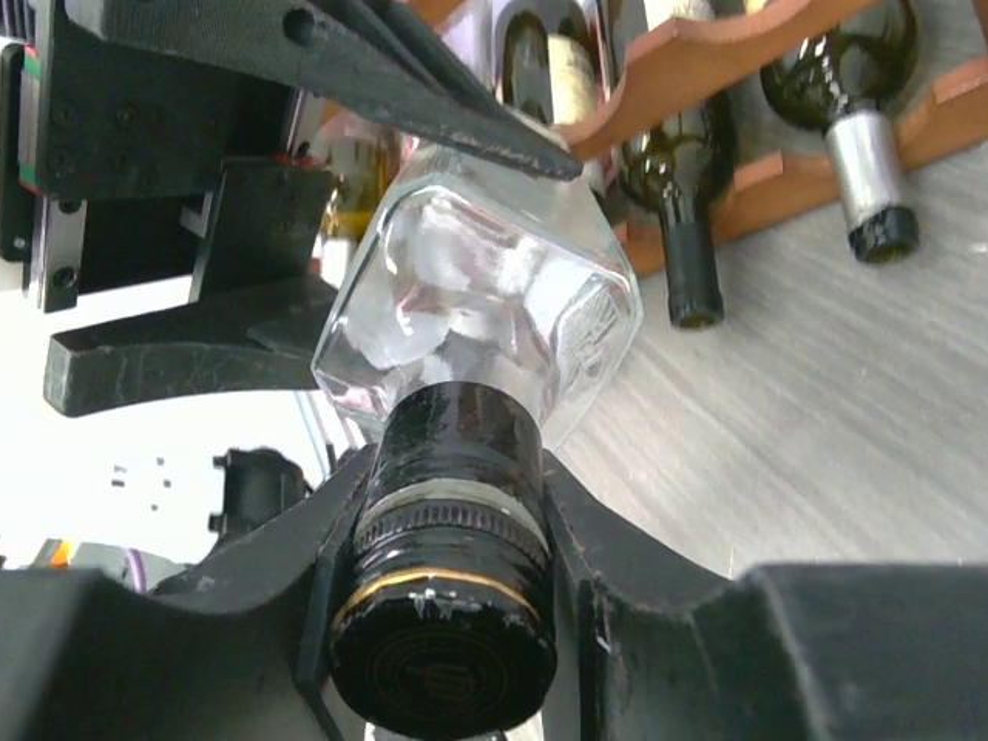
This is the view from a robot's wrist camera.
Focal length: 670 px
- finger-to-scalloped rail at (784,184) gap: 30 centimetres
- depth to the bottle at (840,77): 33 centimetres
- the bottle at (840,77) left or right of hand: Right
